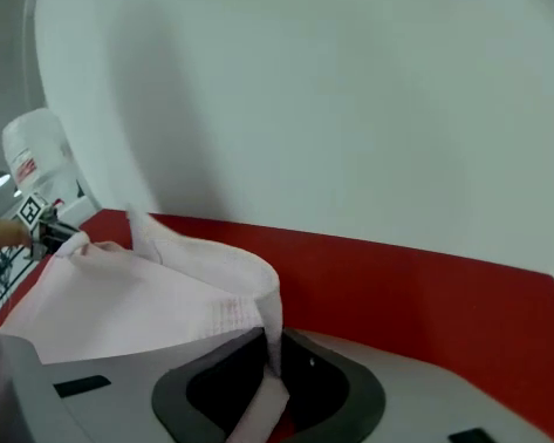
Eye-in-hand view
How far from the camera would you say point x=183, y=125 is in centimeters? Reply in plain English. Maybe 19.8 centimetres.
Say the depth of point x=151, y=197. Measure in centimeters. Reply in plain English. 32.9 centimetres.
How much extra distance from the camera does point x=199, y=128 have compared with point x=326, y=181 in centimeters? Reply in plain English. The gap is 2.7 centimetres.
